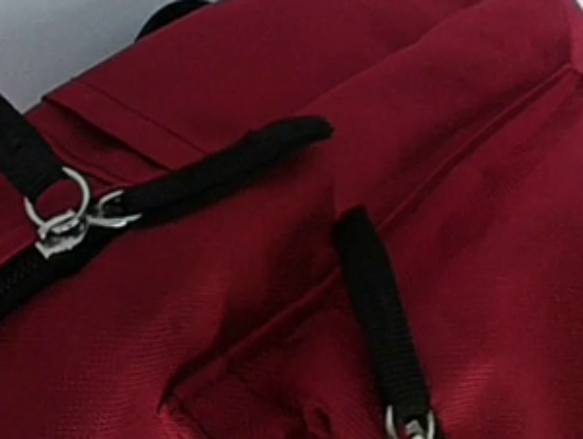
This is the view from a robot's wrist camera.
> Determine whether point (548, 385) is positioned farther from the camera than point (400, 358).
Yes
> What's the depth of point (388, 219) in this frame? Round it.
6 inches
> Is the distance from the camera to point (517, 133) greater than the distance to point (523, 285)?
Yes
> Please compare point (137, 426) and point (39, 116) and say which is nearer to the camera.
Point (137, 426)
> I need the actual distance from point (137, 426) to point (400, 358), not the on-screen one. Round it.
2 inches
